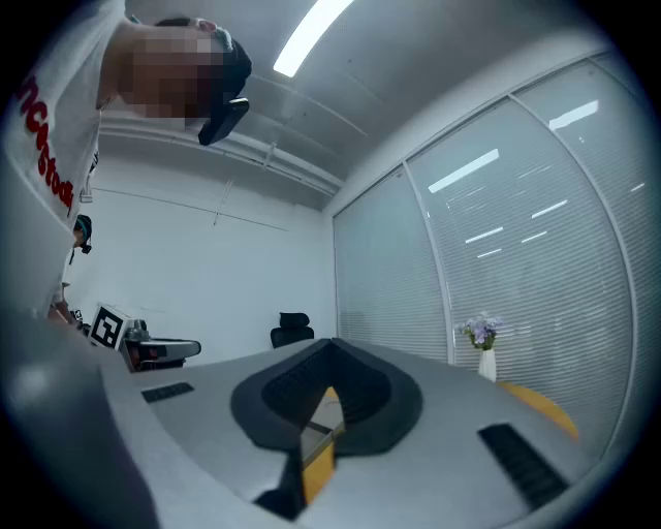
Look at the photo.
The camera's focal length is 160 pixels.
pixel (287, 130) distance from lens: 1.52 m
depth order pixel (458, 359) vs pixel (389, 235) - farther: pixel (389, 235)
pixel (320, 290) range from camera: 1.85 m
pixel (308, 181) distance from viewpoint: 1.76 m
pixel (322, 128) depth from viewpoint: 1.76 m
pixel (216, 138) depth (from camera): 0.19 m
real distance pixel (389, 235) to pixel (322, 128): 1.80 m
